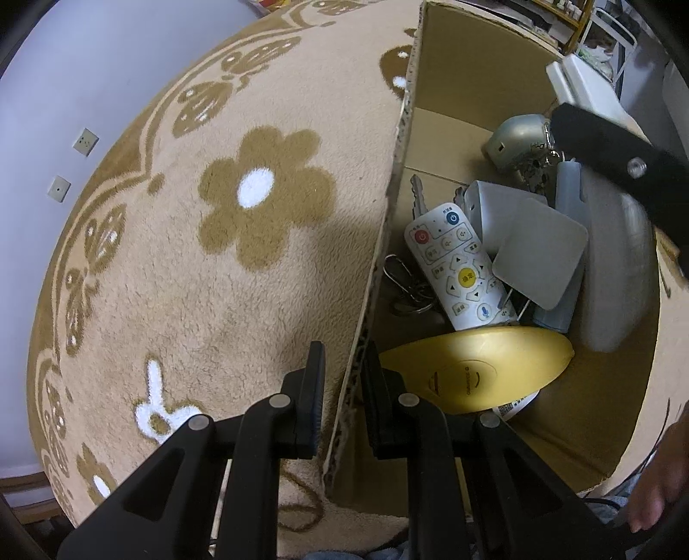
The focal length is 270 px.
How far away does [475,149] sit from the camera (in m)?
0.18

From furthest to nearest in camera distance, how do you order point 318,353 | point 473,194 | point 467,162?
1. point 467,162
2. point 473,194
3. point 318,353

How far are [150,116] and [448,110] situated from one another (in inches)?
14.40

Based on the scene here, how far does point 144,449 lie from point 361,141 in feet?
1.09

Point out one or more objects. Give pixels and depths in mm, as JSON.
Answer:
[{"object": "white TV remote", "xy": [459, 263], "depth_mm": 140}, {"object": "cardboard box", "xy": [435, 86], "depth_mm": 155}]

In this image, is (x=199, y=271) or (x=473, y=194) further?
(x=199, y=271)

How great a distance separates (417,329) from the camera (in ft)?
0.54

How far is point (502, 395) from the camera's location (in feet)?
0.41

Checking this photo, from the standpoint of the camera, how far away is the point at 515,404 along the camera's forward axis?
135 mm

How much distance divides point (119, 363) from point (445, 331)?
10.84 inches

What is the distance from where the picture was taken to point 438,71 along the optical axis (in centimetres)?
13.9

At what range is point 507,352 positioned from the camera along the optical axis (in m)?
0.13

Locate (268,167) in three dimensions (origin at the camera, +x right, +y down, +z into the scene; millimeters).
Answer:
(-57, -89, 188)

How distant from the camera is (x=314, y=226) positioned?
0.579 ft

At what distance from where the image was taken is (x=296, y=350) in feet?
0.54

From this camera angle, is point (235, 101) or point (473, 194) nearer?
point (473, 194)

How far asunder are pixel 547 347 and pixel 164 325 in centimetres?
26.9

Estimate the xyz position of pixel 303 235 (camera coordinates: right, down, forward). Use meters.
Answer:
(-0.025, -0.031, 0.176)
